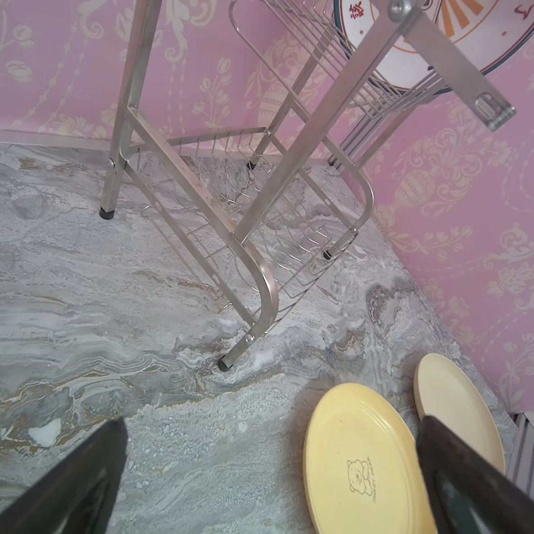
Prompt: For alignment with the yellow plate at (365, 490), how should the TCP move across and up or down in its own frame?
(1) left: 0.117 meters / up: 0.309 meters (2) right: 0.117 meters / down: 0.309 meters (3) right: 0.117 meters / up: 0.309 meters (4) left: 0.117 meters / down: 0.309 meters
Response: 2

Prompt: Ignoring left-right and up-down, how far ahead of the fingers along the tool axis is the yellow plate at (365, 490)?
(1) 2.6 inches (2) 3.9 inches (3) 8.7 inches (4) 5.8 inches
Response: 4

